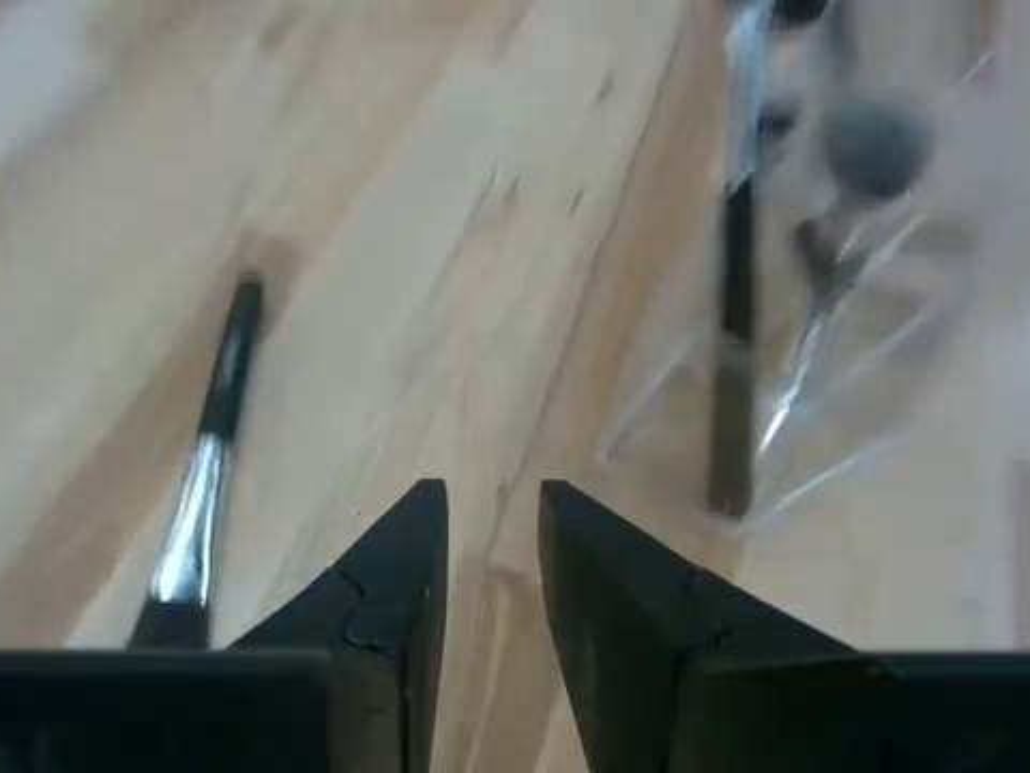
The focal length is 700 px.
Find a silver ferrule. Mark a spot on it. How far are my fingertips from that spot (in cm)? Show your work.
Where the fingertips would meet: at (498, 514), depth ≈ 11.0 cm
Silver ferrule: at (183, 576), depth ≈ 20.7 cm
Ahead = object depth − fingertip depth = 20.7 − 11.0 = 9.7 cm
Right of the fingertips ≈ -8.5 cm
Down from the fingertips ≈ 3.6 cm
Straight-line distance = √(ahead² + right² + down²) = √(9.7² + (-8.5)² + 3.6²) = 13.4 cm
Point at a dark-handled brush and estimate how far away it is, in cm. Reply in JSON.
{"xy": [174, 621], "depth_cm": 20.0}
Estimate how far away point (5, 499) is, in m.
0.213
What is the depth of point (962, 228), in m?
0.311
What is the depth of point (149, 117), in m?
0.299
